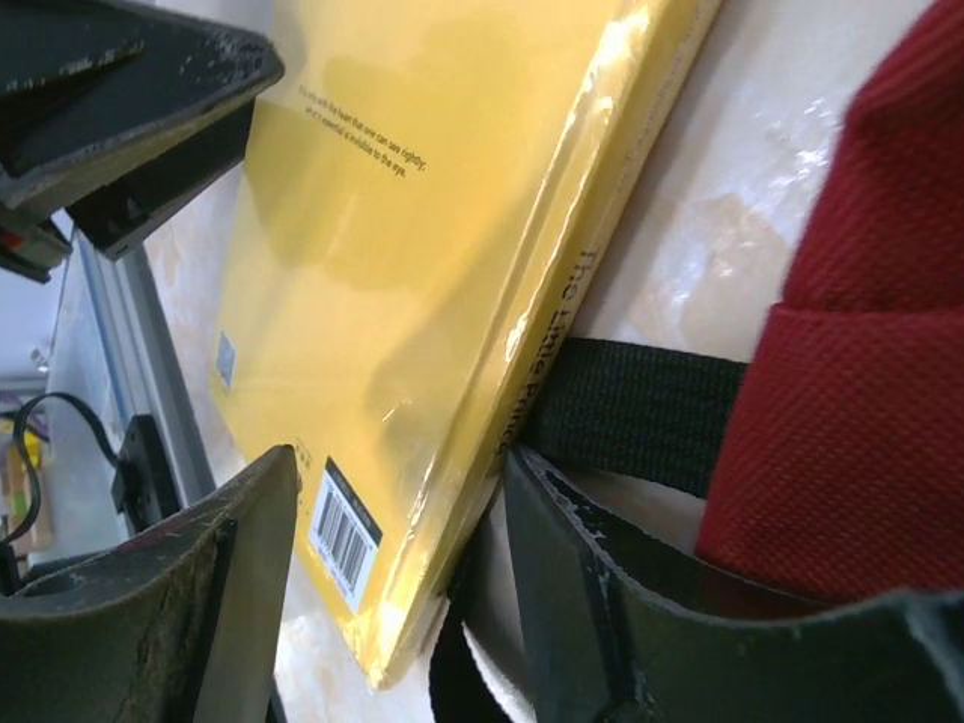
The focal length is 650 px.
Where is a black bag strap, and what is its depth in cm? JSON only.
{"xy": [639, 414], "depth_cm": 11.9}
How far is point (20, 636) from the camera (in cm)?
4.4
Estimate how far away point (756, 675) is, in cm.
4.8
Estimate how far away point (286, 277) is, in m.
0.210
